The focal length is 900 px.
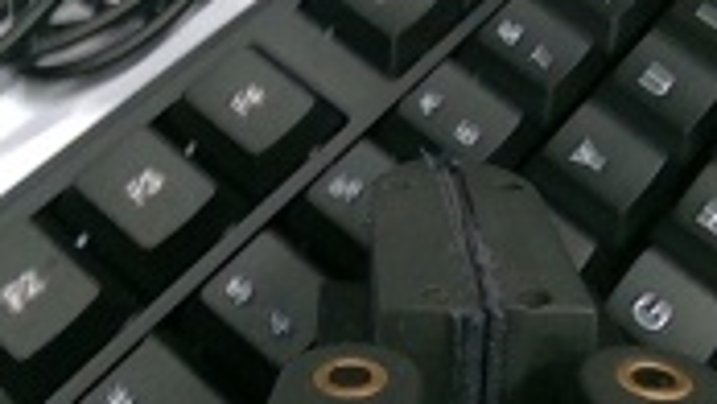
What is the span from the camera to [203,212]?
0.114 m

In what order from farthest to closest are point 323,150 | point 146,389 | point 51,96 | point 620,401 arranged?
point 51,96 > point 323,150 > point 146,389 > point 620,401

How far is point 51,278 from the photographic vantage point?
0.106 m

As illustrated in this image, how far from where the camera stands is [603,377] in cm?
7.0

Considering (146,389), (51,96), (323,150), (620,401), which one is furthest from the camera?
(51,96)

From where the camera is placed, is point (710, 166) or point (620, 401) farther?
point (710, 166)

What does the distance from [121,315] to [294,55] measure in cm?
4.6

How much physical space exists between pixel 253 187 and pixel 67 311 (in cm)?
2.8

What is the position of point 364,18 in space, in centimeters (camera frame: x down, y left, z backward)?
(-2.7, -0.1, -13.1)

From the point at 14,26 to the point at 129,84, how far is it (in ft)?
0.064

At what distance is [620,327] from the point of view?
113mm

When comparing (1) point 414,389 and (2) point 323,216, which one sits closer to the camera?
(1) point 414,389

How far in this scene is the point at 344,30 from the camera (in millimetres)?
135

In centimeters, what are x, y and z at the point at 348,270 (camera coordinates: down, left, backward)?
(0.8, 0.1, -11.2)

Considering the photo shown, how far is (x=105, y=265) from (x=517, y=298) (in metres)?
0.058

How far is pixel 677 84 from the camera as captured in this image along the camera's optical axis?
5.29 inches

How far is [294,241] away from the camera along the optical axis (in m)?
0.116

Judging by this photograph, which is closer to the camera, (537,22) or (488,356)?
(488,356)

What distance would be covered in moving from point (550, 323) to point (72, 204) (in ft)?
0.215

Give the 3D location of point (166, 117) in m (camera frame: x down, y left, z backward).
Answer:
(-0.012, 0.027, -0.124)

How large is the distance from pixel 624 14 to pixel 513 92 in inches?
0.96

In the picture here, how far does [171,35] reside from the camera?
0.152 meters

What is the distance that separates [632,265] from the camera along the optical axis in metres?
0.118
